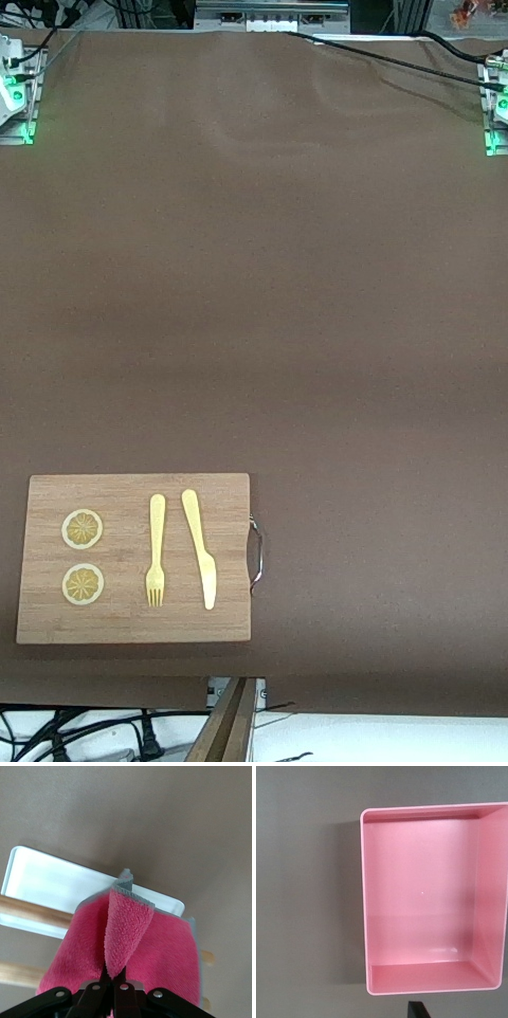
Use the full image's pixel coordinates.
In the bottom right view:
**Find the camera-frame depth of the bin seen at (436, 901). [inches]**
23.4 inches

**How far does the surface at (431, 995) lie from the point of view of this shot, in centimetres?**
63.5 centimetres

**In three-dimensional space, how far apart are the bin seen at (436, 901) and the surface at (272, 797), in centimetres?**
37.5 centimetres

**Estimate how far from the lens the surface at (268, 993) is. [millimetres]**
590 millimetres

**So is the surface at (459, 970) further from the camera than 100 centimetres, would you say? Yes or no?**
No

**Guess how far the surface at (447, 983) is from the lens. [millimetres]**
543 millimetres

